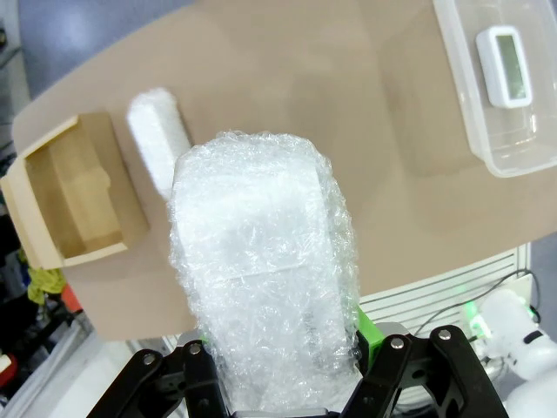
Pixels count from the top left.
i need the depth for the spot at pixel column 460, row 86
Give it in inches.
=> 16.3 in
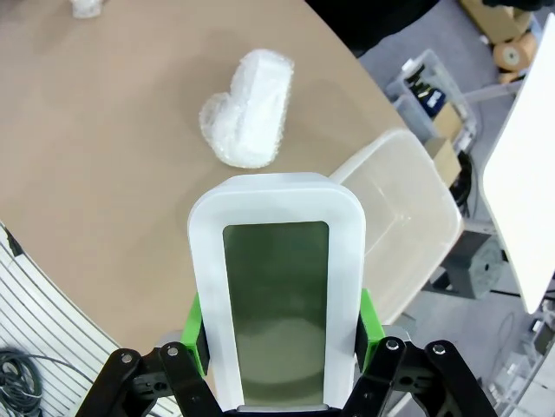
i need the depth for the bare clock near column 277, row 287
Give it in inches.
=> 4.5 in
